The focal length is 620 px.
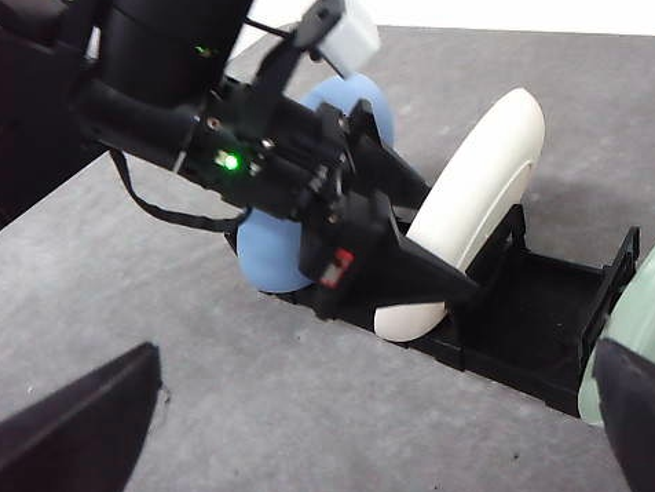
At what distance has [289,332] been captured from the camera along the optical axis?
1.819 ft

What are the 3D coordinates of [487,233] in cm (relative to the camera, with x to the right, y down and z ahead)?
(10.1, -0.8, 38.5)

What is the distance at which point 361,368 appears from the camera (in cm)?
49.8

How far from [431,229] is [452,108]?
0.423 meters

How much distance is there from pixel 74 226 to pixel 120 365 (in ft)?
2.519

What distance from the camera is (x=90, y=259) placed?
75.5cm

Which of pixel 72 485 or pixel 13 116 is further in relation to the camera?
pixel 13 116

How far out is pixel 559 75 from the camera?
69.0cm

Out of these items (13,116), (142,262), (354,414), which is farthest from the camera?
(142,262)

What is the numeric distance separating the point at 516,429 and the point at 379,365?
119 mm

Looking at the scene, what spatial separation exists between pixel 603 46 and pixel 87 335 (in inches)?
25.63

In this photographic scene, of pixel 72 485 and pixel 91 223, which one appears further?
pixel 91 223

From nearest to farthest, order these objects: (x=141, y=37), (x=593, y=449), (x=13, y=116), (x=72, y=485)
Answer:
(x=72, y=485) → (x=141, y=37) → (x=13, y=116) → (x=593, y=449)

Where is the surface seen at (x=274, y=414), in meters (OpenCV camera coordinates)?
(-0.040, 0.130, 0.497)

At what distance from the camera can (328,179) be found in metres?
0.323

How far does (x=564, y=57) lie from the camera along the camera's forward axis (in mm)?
712

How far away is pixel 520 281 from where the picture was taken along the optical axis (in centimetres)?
49.5

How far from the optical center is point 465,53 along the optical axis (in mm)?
801

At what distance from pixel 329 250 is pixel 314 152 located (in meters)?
0.053

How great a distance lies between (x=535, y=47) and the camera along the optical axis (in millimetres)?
750

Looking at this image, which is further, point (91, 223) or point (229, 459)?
point (91, 223)

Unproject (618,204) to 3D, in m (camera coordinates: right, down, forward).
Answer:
(0.252, -0.036, 0.523)

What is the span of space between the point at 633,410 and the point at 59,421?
0.087 m
